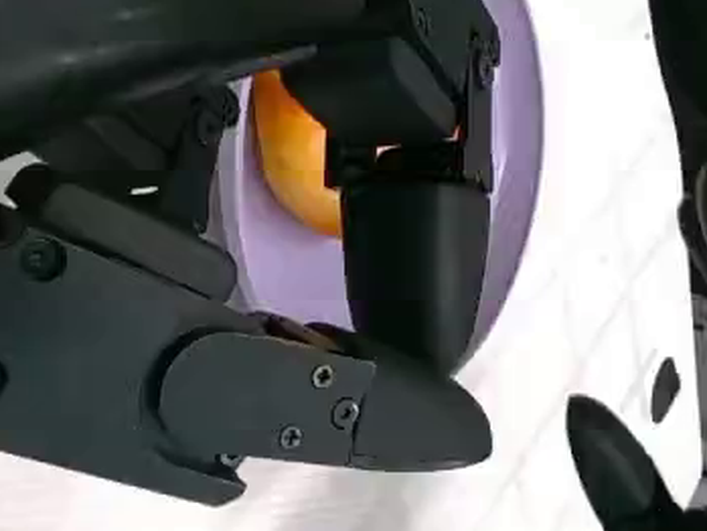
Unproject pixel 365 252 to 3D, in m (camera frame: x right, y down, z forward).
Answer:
(0.002, -0.002, 0.131)

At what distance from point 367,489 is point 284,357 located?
291 millimetres

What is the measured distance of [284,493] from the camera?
0.32 m

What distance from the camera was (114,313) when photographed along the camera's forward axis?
7.8cm

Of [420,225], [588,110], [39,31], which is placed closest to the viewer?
[39,31]

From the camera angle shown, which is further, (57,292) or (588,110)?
(588,110)

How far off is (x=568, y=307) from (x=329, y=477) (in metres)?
0.22

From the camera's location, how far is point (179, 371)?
0.08m

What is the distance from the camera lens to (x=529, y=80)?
0.35 metres

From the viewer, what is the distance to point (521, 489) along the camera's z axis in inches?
19.06

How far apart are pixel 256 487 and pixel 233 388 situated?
0.24 metres

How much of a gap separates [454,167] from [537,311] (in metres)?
0.35

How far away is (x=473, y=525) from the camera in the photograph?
0.45m

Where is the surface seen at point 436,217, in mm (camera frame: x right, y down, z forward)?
(13, -8, 127)

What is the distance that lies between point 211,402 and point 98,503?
7.50 inches

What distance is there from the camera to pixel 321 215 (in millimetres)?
263

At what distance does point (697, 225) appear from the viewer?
9.44 inches

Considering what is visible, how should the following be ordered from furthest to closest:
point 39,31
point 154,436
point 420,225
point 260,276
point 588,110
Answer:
point 588,110 → point 260,276 → point 420,225 → point 154,436 → point 39,31

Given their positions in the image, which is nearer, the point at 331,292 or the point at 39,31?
the point at 39,31

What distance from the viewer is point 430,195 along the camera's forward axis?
127 mm

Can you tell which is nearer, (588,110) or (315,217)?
(315,217)

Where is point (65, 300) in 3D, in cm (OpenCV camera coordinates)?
(-2.7, 0.3, 7.5)

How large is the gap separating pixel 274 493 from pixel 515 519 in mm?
222
